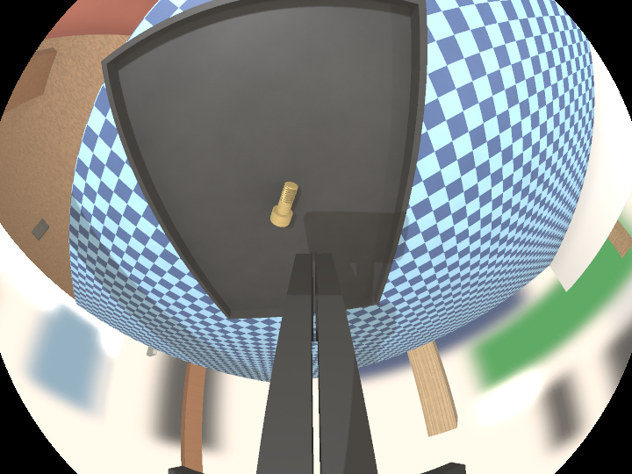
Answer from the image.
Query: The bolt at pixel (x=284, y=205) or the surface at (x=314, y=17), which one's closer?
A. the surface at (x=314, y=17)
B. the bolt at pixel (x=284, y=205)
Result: A
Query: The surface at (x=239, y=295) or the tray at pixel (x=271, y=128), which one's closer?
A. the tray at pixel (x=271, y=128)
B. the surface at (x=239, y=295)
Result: A
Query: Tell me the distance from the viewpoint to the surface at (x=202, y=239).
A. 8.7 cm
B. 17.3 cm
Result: B
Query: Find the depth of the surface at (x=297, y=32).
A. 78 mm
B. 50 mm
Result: A
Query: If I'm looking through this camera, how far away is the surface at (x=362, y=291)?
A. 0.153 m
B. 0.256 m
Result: B
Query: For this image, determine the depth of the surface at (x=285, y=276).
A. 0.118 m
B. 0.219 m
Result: B
